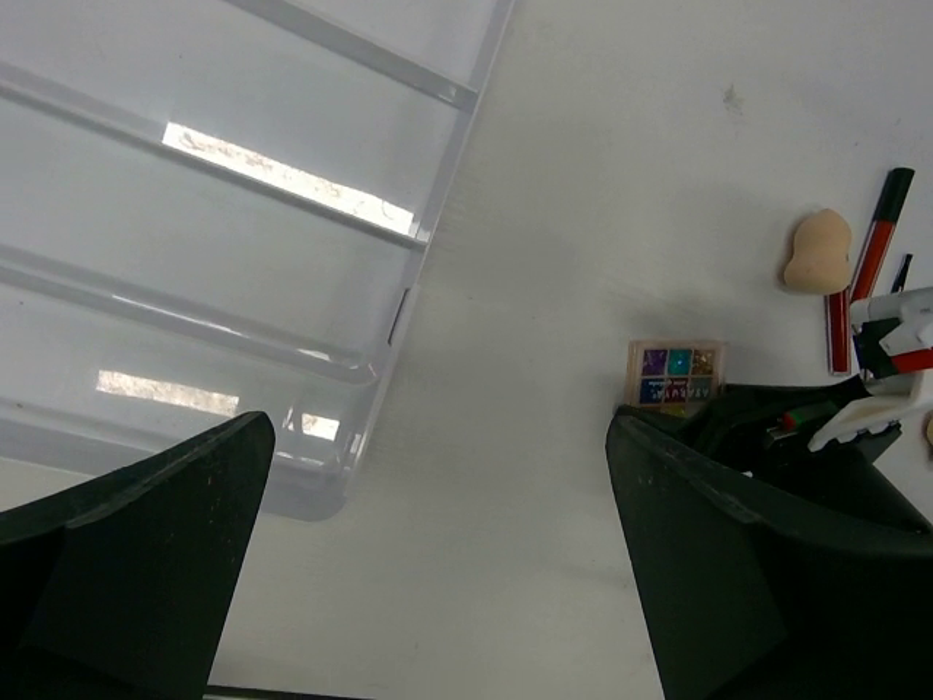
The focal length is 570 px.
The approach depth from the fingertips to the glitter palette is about 15 cm.
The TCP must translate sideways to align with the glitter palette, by 15 cm to the right.
